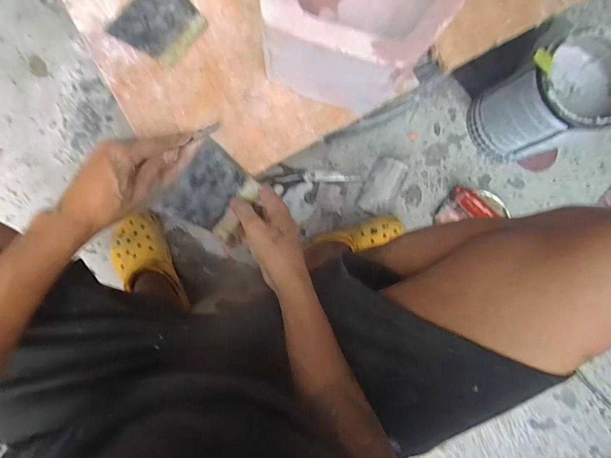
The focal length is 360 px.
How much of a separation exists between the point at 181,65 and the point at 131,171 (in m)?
0.18

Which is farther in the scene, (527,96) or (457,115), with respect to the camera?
(457,115)

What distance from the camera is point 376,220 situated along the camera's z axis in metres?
0.70

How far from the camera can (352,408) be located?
0.35 metres

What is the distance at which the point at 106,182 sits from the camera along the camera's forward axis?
0.35 meters

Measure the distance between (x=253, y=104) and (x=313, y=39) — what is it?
0.460ft

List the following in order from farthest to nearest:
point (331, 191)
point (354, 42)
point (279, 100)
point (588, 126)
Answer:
point (331, 191) > point (588, 126) > point (279, 100) > point (354, 42)

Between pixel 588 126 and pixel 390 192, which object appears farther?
pixel 390 192

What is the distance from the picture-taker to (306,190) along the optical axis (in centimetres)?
72.7

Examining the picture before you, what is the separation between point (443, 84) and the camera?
29.71 inches

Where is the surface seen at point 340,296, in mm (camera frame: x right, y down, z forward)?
(37, 75, 410)

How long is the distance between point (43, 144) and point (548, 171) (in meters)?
1.02

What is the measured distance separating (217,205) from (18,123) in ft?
1.85

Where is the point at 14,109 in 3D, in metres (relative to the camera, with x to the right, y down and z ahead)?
(-0.592, -0.244, 0.686)

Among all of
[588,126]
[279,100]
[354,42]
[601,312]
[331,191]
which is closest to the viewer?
[601,312]

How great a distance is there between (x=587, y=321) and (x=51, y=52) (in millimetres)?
943

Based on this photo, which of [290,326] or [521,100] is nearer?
[290,326]

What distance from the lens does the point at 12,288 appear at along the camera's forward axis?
282 mm

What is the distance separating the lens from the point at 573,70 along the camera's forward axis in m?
0.64

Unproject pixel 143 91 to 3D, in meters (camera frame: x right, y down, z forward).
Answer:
(-0.210, -0.177, 0.451)

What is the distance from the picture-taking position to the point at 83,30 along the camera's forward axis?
44.8cm

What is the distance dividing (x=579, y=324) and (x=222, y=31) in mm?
495

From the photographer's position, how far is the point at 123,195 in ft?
1.21
